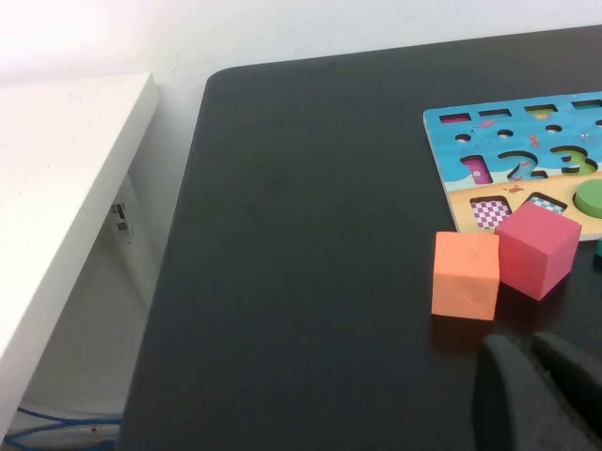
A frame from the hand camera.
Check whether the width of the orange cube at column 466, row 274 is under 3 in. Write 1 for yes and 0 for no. 1
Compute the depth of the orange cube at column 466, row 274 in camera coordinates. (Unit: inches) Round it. 13
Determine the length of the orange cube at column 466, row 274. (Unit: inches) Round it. 2
